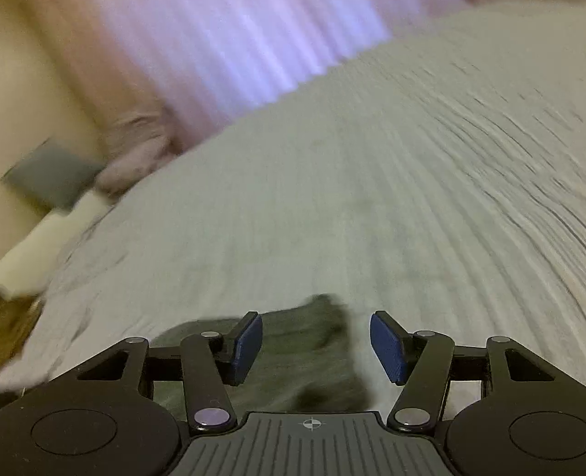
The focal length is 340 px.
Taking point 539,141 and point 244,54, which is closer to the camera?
point 539,141

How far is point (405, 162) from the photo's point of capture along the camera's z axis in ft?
1.256

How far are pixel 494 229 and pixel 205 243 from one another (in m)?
0.419

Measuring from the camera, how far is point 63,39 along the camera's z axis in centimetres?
152.6

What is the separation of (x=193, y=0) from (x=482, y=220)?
1864 mm

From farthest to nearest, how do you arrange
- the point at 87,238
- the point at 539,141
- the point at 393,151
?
the point at 87,238
the point at 393,151
the point at 539,141

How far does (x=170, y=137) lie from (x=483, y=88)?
172.8 centimetres

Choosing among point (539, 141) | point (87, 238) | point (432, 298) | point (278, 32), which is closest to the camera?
point (432, 298)

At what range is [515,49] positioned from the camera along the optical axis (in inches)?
17.98

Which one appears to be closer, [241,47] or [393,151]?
[393,151]

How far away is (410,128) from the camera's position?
444 mm

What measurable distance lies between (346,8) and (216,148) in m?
1.064

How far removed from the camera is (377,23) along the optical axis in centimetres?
145.8

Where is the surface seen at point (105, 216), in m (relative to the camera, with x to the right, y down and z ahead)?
(-0.794, -0.087, 1.290)

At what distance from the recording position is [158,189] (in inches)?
43.66

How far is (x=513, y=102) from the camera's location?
1.133 feet

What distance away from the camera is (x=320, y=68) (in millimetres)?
1638

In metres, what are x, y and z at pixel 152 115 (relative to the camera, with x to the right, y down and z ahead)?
(-0.801, -0.683, 1.727)

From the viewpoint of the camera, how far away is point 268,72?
1.665 metres

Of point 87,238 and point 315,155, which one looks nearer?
point 315,155

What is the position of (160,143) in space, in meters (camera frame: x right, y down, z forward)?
(-0.722, -0.508, 1.706)

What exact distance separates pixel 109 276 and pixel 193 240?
30.2 cm

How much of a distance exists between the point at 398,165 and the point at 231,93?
1.596 metres
